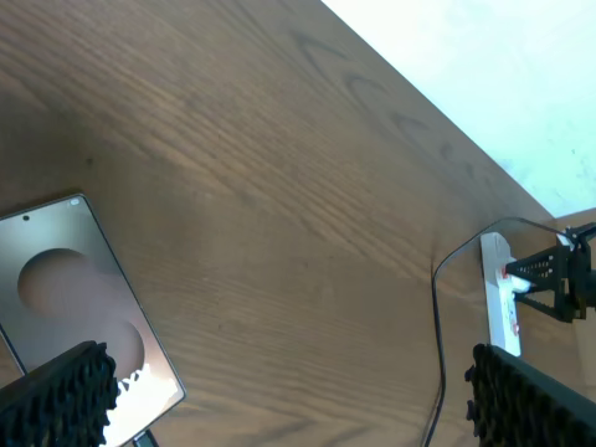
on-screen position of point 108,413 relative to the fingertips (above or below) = below
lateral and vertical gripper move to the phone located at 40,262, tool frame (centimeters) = 16.4 to the left / 6.0 down
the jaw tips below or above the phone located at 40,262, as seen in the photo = below
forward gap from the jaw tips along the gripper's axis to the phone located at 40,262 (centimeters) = 14.4
